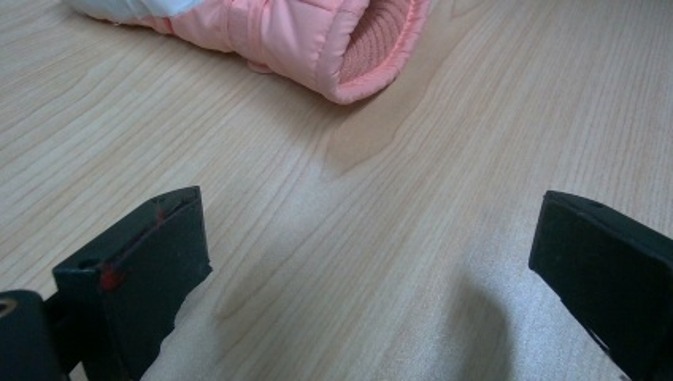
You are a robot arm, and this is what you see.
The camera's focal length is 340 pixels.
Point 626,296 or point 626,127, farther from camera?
point 626,127
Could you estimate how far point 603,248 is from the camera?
6.6 centimetres
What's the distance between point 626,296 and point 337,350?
6.7 centimetres
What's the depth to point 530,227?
11.6 centimetres
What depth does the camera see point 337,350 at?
9.6 centimetres
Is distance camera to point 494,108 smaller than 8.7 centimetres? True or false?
false
